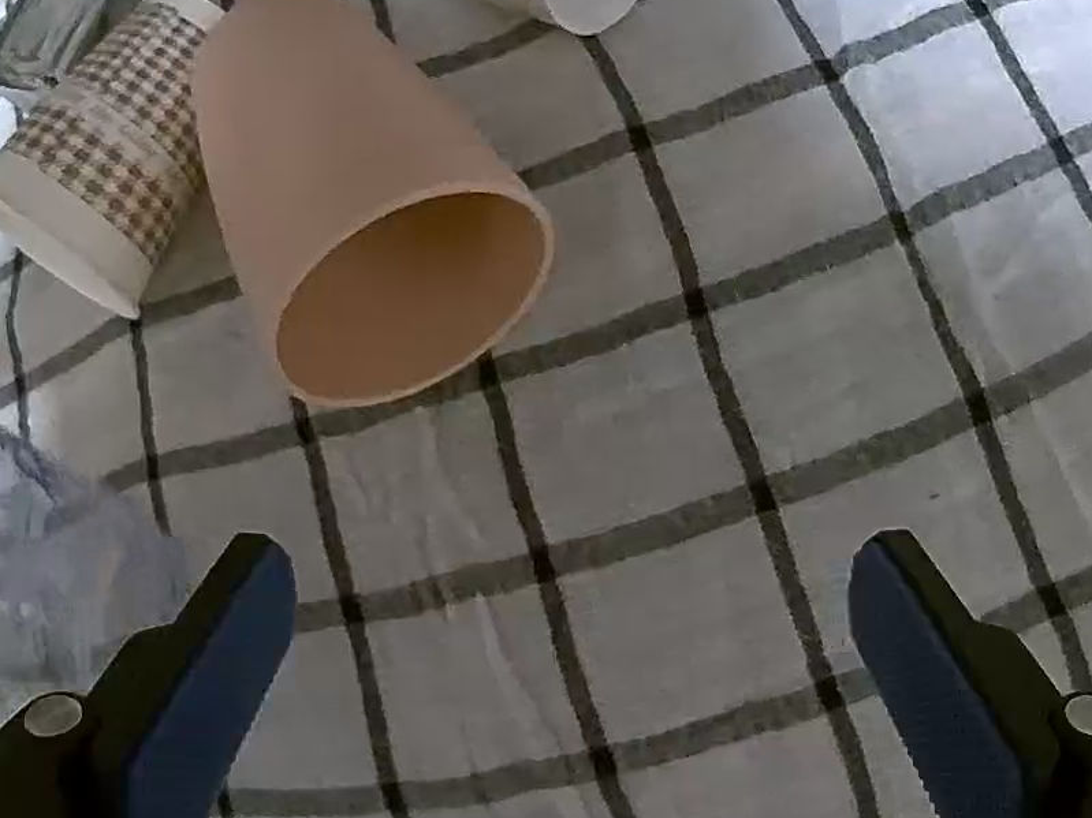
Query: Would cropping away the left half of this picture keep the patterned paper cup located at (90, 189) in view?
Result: no
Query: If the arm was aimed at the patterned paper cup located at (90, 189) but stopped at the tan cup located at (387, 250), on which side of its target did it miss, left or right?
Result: right
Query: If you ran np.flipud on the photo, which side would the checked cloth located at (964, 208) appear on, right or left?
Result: right
